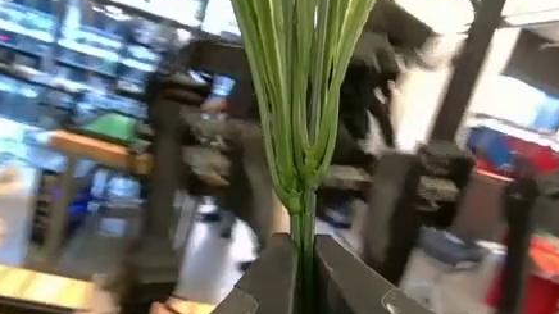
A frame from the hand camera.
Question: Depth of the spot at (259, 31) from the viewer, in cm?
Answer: roughly 10.5 centimetres

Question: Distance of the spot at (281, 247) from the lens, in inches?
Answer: roughly 3.8 inches

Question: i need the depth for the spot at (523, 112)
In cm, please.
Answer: roughly 479.8 centimetres

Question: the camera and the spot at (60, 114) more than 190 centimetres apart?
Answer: yes

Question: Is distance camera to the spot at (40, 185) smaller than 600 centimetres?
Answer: yes

